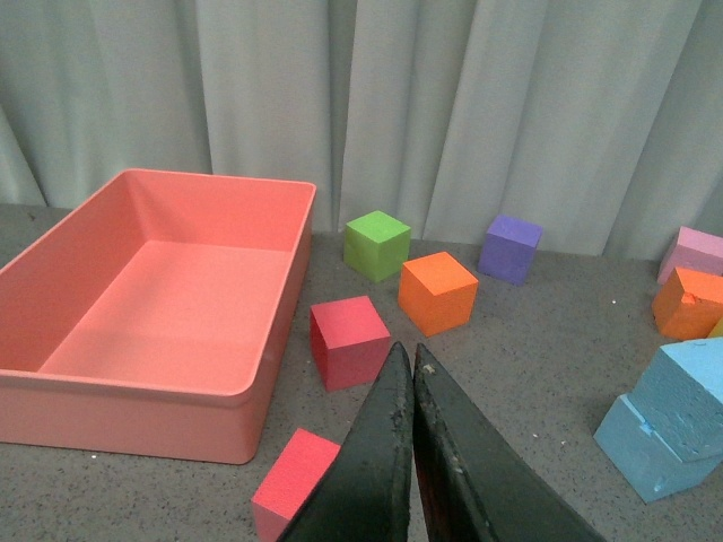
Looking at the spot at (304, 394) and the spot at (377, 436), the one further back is the spot at (304, 394).
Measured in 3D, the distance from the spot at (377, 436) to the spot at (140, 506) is 33.8 cm.
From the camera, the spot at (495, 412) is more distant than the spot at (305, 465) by 11.7 cm.
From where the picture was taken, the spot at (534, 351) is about 48.9 cm away.
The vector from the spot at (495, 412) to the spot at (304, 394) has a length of 17.9 cm.
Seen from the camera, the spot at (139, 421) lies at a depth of 32.2 cm.
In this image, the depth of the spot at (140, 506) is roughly 32.8 cm.
